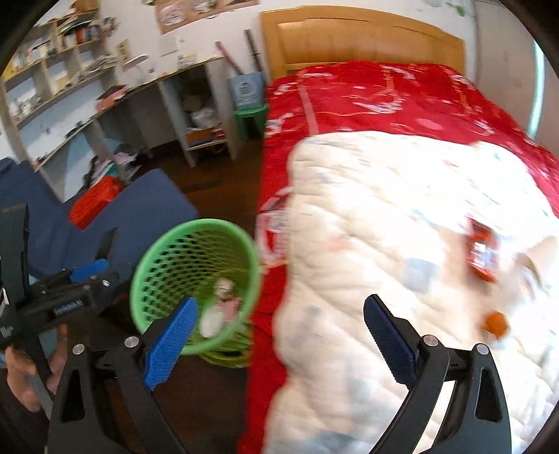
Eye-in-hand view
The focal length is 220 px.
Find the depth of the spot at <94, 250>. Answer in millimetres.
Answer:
448
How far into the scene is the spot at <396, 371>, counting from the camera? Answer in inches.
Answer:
2.6
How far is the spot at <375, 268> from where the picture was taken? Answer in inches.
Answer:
8.2
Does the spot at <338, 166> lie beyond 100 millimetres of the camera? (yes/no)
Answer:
yes
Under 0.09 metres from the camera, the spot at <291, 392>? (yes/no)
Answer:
no
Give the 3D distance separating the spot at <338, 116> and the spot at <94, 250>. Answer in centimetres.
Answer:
79.2
